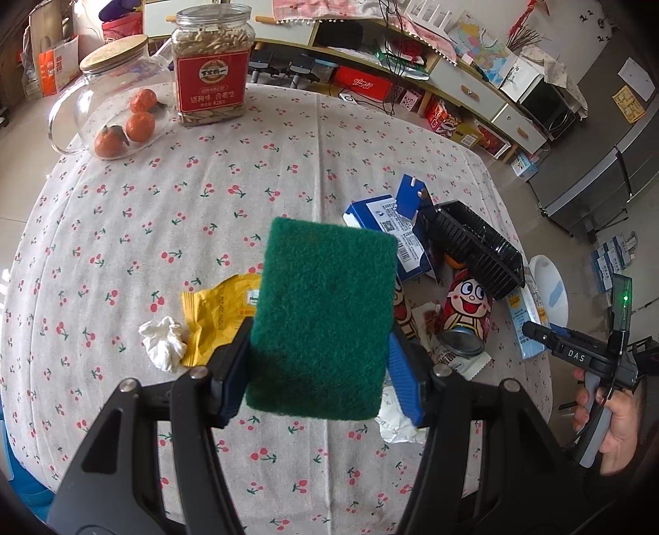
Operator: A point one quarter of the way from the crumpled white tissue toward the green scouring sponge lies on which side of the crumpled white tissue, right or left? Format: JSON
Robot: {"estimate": "right"}
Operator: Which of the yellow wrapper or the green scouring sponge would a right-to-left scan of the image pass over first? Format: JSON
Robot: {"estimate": "the green scouring sponge"}
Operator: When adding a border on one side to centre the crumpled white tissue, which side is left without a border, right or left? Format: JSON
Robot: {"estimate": "right"}
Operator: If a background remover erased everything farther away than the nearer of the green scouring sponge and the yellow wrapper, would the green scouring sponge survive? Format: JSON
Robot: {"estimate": "yes"}
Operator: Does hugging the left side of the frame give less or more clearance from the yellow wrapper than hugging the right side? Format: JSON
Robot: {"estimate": "less"}
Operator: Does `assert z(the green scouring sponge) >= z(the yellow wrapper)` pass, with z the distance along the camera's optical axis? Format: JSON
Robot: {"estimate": "no"}
